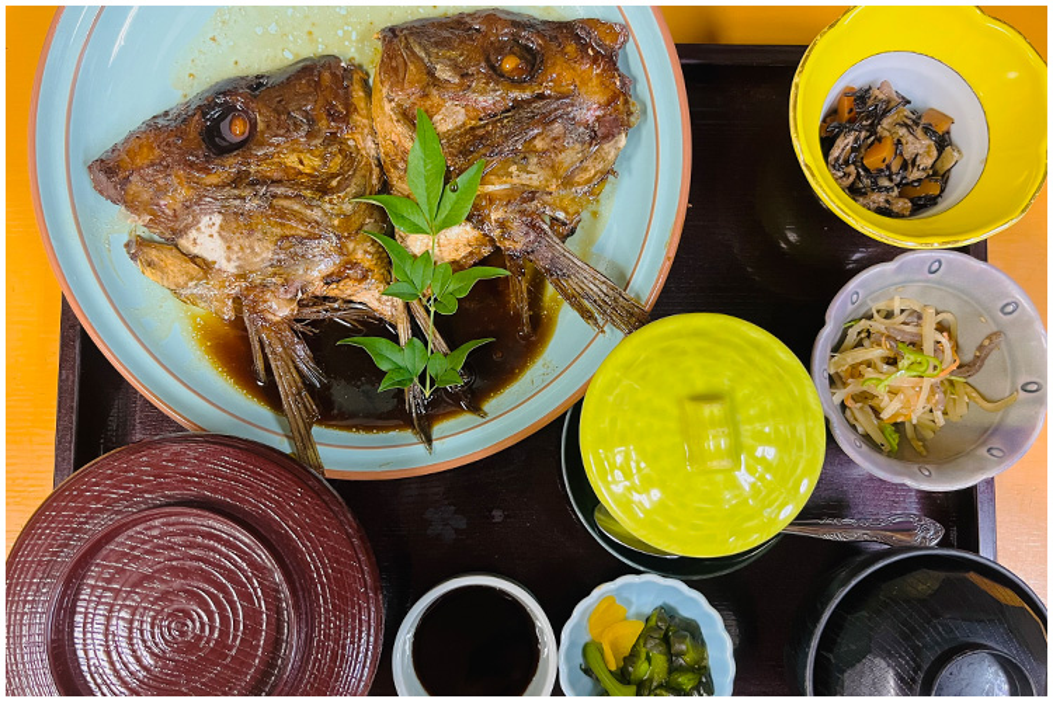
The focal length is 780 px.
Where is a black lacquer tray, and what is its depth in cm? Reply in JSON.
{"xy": [525, 494], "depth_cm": 38.0}
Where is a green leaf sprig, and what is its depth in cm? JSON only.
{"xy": [423, 267], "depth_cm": 32.3}
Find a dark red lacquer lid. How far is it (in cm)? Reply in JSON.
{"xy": [193, 580], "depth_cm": 28.3}
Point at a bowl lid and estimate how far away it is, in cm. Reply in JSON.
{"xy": [702, 434], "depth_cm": 27.7}
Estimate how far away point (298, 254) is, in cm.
34.7
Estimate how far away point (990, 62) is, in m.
0.343
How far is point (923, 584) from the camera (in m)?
0.321
